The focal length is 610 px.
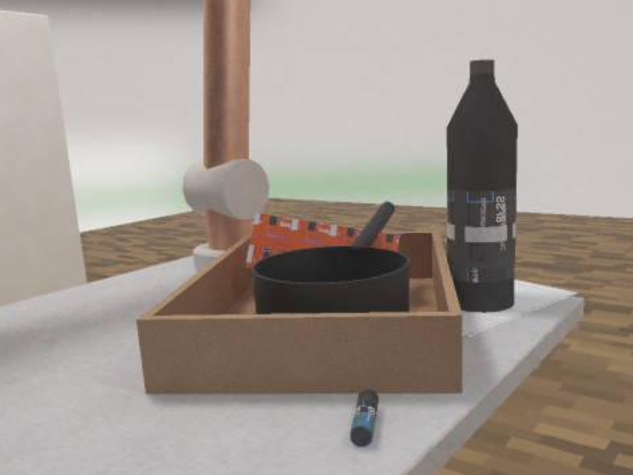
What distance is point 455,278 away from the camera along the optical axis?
77.7 cm

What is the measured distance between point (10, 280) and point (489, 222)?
1.595 meters

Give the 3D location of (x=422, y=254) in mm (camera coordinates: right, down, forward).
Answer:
(161, 26, 921)

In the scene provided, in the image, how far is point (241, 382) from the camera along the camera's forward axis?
57.6 centimetres

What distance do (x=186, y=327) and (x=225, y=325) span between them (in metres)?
0.037

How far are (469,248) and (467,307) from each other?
7.8cm

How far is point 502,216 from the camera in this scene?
2.432 ft

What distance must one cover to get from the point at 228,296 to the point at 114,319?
154mm

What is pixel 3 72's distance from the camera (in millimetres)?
1816

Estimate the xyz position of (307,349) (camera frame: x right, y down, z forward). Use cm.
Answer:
(-0.9, 10.3, 56.0)

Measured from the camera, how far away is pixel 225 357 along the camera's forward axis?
573 millimetres

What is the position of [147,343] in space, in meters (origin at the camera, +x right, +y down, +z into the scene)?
(-0.157, 0.099, 0.581)

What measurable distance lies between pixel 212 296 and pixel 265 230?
114 millimetres

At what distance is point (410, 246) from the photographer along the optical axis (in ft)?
3.021

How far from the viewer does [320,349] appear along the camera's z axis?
1.831ft

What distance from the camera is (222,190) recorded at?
39.64 inches

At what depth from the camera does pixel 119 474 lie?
45.9 cm
